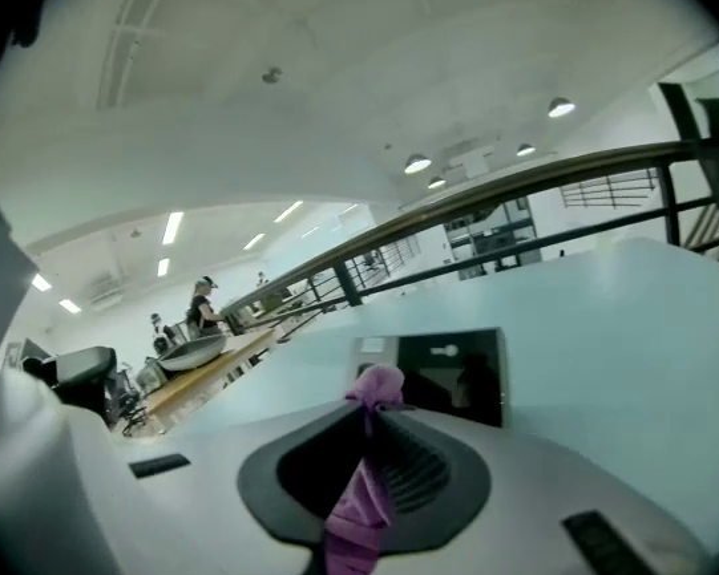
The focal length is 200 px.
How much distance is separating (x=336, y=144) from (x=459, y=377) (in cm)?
456.2

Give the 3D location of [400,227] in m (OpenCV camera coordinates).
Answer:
(0.152, -0.224, 0.725)

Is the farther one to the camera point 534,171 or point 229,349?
point 229,349

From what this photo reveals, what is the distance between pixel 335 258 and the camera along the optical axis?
0.908 meters

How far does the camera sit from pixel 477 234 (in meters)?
6.764

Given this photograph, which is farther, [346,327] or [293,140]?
[293,140]

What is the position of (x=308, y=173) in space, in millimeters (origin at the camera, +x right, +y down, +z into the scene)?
(-859, -1934, 3128)

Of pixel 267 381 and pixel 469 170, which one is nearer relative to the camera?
pixel 267 381

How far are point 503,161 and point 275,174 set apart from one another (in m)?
6.213

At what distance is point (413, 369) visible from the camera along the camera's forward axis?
0.160 m

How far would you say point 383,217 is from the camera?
5.904m

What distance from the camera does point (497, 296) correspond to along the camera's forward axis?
1.356 feet

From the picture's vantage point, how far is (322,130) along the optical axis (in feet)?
10.185

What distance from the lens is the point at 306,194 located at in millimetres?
3062

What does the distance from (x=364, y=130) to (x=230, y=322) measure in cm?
398.3

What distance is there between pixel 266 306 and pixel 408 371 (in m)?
2.660

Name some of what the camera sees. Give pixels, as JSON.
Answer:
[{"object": "cloth", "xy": [364, 492]}]

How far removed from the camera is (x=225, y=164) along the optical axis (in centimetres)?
195.4
